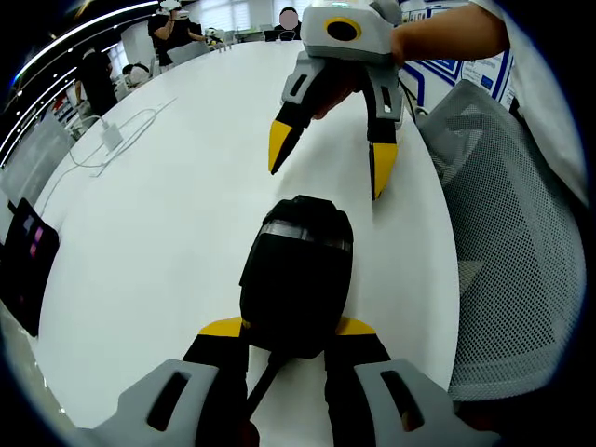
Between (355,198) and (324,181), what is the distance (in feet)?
0.129

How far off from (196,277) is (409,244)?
205 mm

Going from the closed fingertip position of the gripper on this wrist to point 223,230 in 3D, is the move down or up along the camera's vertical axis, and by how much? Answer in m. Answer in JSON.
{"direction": "up", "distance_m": 0.054}

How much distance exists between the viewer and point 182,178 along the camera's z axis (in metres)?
0.218

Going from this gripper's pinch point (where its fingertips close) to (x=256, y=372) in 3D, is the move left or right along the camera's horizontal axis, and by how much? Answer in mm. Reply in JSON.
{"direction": "left", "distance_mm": 30}

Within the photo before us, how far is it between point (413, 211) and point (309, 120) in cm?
14.9

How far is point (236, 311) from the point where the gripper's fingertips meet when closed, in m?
0.058

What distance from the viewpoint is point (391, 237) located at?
178 millimetres

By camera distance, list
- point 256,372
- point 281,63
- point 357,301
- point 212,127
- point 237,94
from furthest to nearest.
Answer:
point 281,63
point 237,94
point 212,127
point 357,301
point 256,372

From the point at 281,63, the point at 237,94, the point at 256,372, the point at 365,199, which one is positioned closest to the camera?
the point at 256,372

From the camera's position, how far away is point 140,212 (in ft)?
0.629

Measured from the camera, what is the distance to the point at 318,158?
231mm

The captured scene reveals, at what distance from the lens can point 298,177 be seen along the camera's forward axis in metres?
0.215

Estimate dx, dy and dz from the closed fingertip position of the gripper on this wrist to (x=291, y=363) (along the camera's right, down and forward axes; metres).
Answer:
(-0.004, 0.043, 0.004)

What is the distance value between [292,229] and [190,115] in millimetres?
383

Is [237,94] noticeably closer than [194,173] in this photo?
No

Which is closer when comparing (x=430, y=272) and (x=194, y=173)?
(x=430, y=272)

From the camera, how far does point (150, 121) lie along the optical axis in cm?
32.6

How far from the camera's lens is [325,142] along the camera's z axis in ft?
0.821

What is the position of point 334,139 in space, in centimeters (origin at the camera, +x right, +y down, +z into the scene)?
(5.9, -12.2, 25.5)

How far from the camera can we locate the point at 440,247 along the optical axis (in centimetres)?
17.1

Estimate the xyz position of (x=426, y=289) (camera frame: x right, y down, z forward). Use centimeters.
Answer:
(12.9, 6.1, 15.0)

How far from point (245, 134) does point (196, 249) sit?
0.182 metres

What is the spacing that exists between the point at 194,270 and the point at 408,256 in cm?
20.2

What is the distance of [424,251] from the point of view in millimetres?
169

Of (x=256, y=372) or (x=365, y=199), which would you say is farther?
(x=365, y=199)

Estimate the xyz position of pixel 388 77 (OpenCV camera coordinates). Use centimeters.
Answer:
(8.7, -13.3, 12.4)
